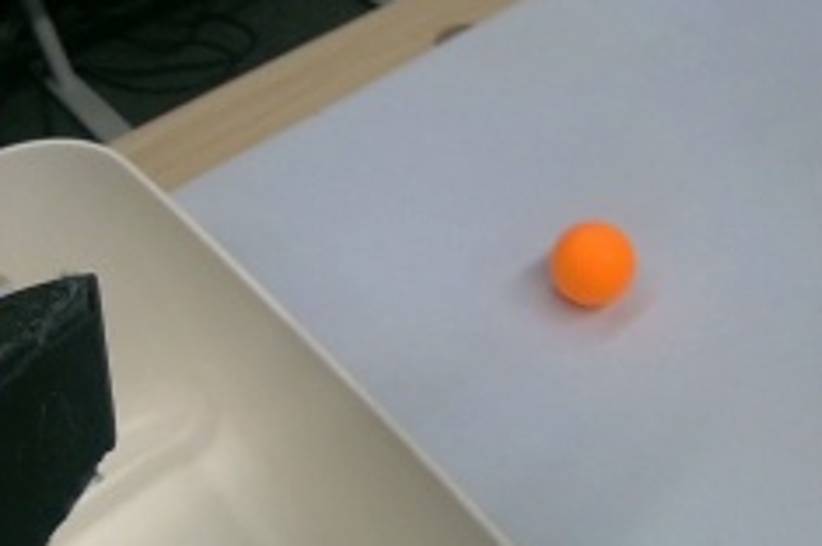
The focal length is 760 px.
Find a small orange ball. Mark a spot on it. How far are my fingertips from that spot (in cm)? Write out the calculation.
Where the fingertips would meet: at (477, 302), depth ≈ 11.4 cm
Small orange ball: at (589, 260), depth ≈ 35.4 cm
Forward = object depth − fingertip depth = 35.4 − 11.4 = 24.0 cm
Right of the fingertips ≈ 7.3 cm
Down from the fingertips ≈ -0.4 cm
Distance = √(forward² + right² + down²) = √(24.0² + 7.3² + (-0.4)²) = 25.1 cm
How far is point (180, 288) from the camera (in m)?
0.264
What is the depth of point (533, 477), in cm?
32.4
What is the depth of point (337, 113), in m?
0.512
